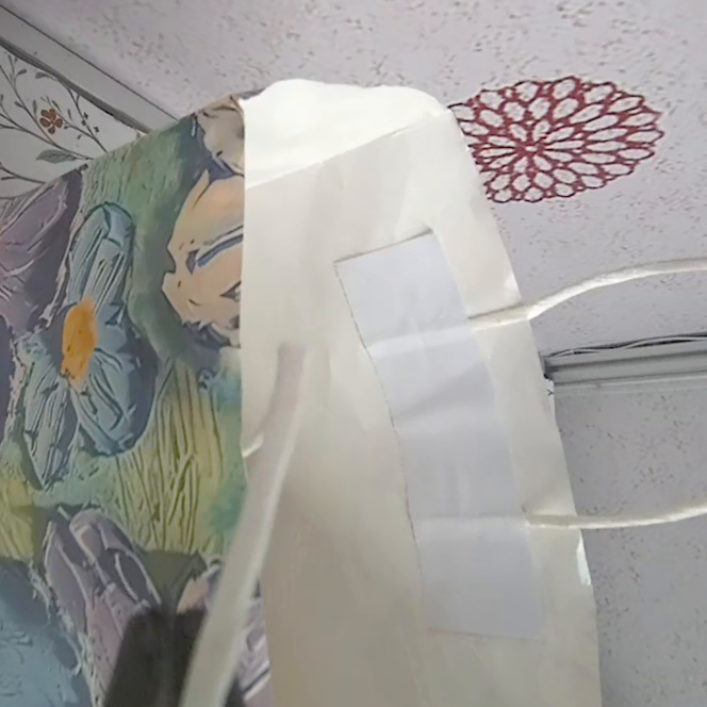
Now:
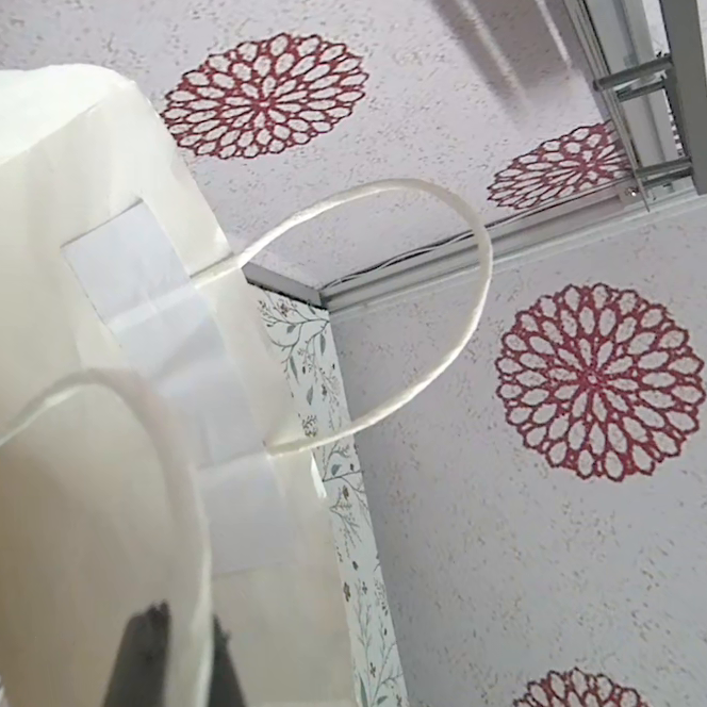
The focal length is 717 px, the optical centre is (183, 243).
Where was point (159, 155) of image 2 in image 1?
[460, 189]
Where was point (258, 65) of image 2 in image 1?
[534, 107]
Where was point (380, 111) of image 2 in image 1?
[668, 175]
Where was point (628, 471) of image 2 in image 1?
out of view
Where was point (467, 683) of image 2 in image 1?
out of view
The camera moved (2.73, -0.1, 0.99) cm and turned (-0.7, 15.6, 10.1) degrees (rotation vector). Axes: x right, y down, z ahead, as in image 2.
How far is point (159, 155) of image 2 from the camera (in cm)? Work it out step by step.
In image 1: (460, 189)
Lens distortion: small
Without the rotation = (460, 189) rotated by (0.7, -15.6, -10.1) degrees = (240, 155)
Disparity in x = 240 − 159 = 81 px
Pixels from centre = 240 − 183 = 57 px
Depth = (focal length × move right − pixels from centre × move ahead) ÷ disparity = (717 × 2.73 − 57 × 0.99) ÷ 81 = (1957.41 − 56.43) ÷ 81 = 1900.98 ÷ 81 = 23.5 cm
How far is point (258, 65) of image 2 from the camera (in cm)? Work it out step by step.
In image 1: (534, 107)
Lens distortion: small, but non-square pixels can throw off triangulation
Estimated depth ≈ 54.5 cm
